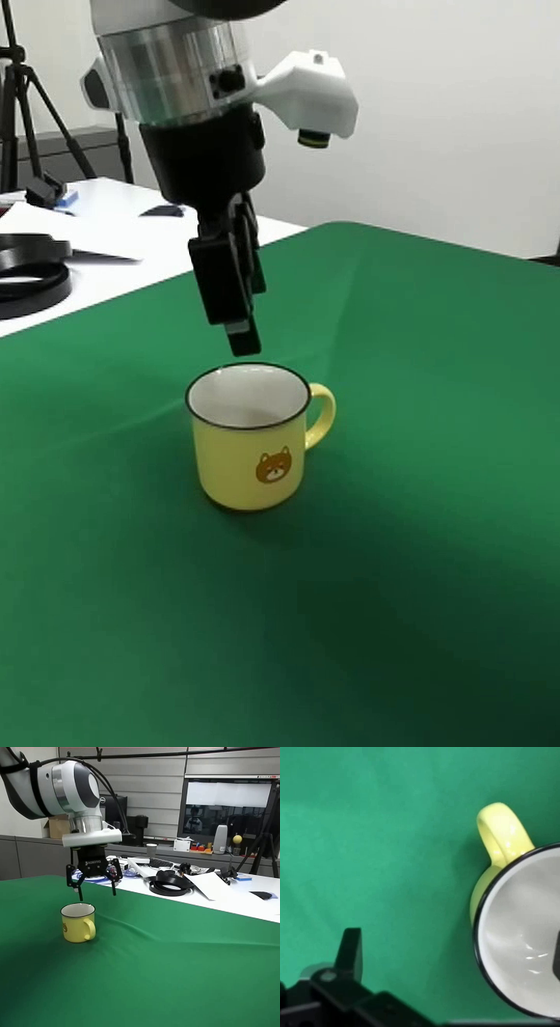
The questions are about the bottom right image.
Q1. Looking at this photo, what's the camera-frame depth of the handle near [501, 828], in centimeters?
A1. 20.4 centimeters

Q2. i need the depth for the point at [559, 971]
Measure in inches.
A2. 6.2 inches

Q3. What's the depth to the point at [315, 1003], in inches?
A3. 4.2 inches

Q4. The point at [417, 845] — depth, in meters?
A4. 0.276 meters

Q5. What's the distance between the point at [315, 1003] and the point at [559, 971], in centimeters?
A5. 10.6 centimeters

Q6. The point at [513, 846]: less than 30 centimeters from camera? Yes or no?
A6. Yes

